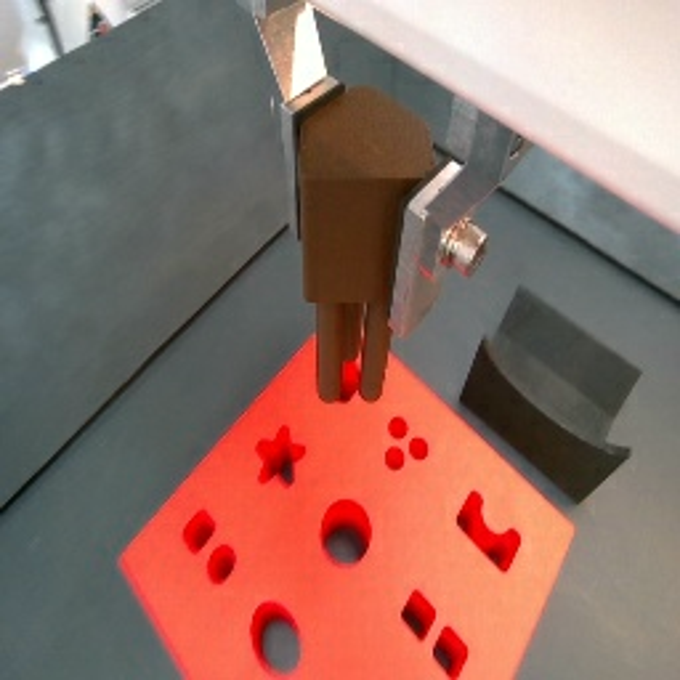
I want to know how far the spot at (158, 166) is from the camera.
Answer:
Close to 0.407 m.
Which is the closer of the two, the spot at (221, 168) or the spot at (322, 272)?
Answer:
The spot at (322, 272) is nearer.
How far into the scene is the spot at (110, 357), counting from the camera?
Answer:
It's roughly 0.385 m from the lens.
